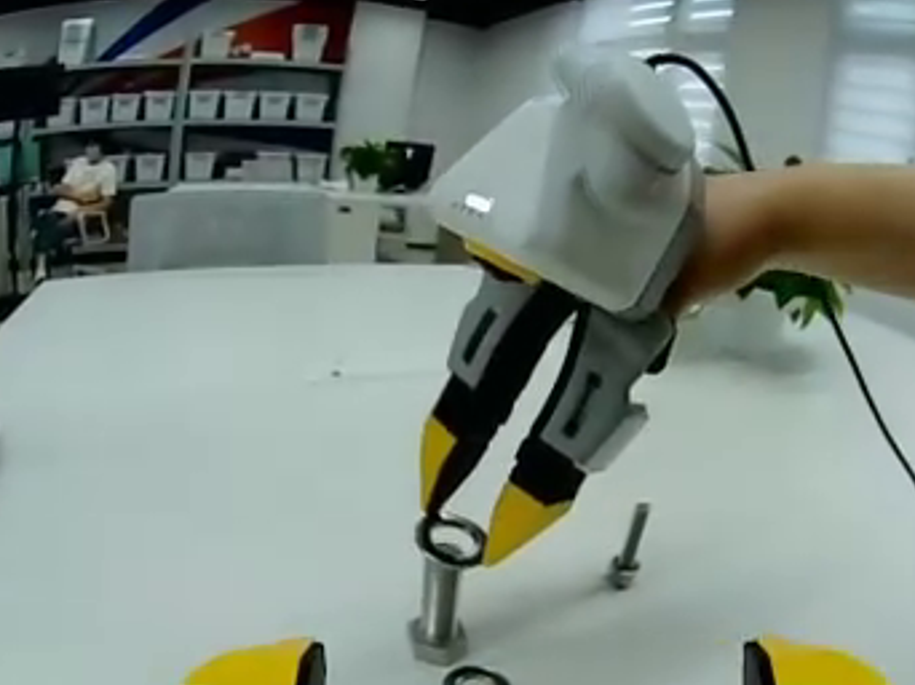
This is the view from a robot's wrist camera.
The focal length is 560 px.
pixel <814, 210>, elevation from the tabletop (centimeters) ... 25.2
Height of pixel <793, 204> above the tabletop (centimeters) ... 25.2
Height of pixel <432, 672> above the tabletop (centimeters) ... 0.0
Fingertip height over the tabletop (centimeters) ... 14.4
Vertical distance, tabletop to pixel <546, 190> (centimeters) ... 23.7
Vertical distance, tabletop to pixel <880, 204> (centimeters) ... 26.4
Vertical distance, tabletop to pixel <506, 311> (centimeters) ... 18.1
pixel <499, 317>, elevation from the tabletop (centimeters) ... 17.7
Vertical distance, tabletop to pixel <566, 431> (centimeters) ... 14.6
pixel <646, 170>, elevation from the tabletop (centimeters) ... 24.8
